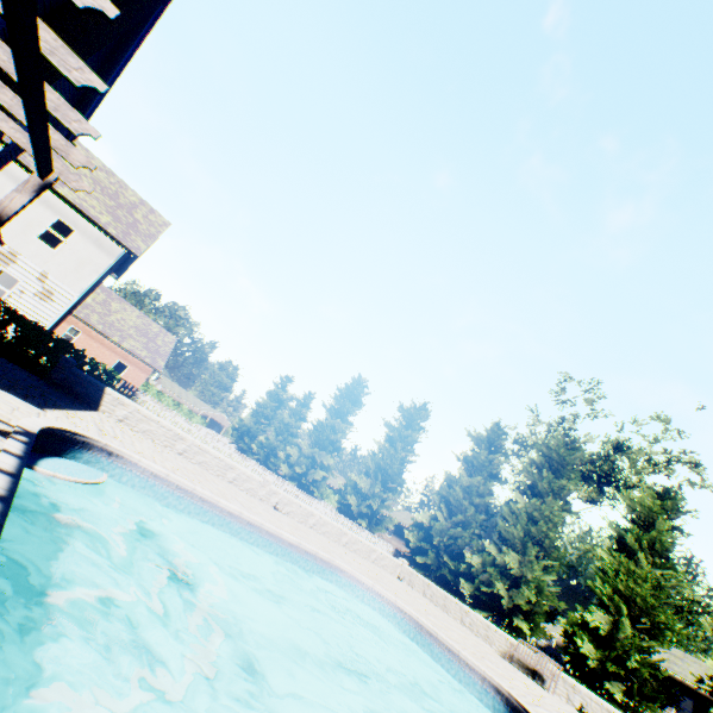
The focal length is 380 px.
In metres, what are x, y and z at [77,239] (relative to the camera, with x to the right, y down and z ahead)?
(-14.32, -5.99, 19.55)

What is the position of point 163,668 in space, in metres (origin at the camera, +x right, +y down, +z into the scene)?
(-3.47, 5.61, 6.90)

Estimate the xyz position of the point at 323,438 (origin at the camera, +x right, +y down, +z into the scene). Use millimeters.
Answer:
(-3215, 7927, 36818)

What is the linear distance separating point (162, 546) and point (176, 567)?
0.76 m

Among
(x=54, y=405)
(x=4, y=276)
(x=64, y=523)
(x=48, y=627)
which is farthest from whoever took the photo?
(x=4, y=276)

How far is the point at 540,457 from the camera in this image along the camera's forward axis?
22.8m

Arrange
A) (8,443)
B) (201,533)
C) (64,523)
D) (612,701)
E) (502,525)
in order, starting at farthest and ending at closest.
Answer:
1. (502,525)
2. (612,701)
3. (201,533)
4. (64,523)
5. (8,443)

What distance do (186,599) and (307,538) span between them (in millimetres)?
5529

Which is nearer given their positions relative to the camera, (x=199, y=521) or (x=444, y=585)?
(x=199, y=521)

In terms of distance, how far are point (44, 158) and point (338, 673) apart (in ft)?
47.7

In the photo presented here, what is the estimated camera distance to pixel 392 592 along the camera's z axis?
48.5 ft

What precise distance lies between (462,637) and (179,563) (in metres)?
11.1

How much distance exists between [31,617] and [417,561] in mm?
23620

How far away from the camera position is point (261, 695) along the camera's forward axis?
8.36 metres

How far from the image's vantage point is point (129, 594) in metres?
7.43

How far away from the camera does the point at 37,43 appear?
7.89 feet

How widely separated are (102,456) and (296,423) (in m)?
34.0

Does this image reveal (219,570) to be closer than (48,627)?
No

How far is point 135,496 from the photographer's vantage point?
971 centimetres

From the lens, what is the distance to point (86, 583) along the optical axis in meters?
6.91

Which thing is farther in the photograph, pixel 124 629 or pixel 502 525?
pixel 502 525

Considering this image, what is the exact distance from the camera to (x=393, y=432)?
30606mm

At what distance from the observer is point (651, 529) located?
18355 mm
